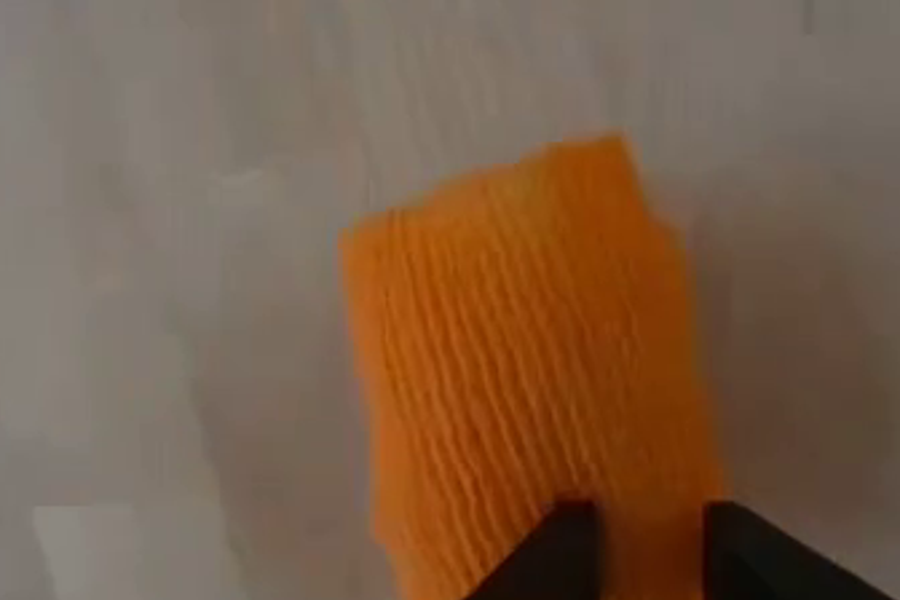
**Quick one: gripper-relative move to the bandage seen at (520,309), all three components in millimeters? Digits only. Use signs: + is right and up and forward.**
-16, 29, 6

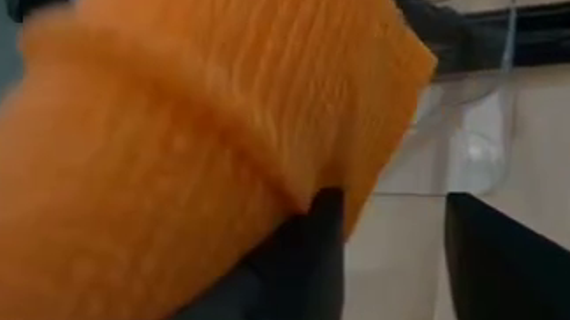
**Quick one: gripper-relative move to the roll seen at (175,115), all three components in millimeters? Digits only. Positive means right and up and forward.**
-32, 30, -26

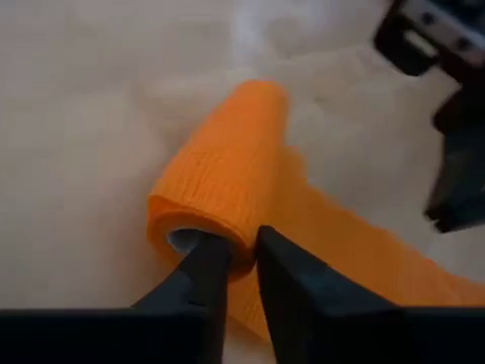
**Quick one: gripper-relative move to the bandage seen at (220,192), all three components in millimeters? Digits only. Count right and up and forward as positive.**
-7, 17, 1

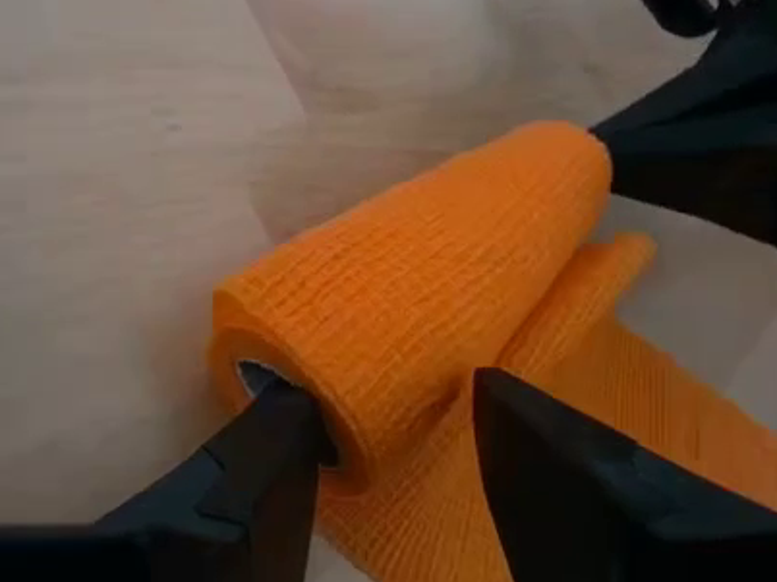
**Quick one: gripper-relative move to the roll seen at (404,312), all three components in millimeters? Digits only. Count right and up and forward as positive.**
1, 15, 2

